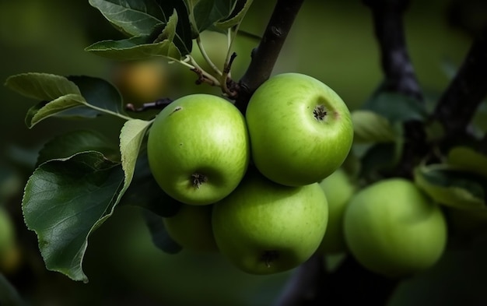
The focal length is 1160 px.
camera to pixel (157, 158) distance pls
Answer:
67.8 cm.
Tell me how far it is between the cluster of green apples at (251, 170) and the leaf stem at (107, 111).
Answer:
10.2 cm.
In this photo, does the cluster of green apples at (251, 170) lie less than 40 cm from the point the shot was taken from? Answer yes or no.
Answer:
No.
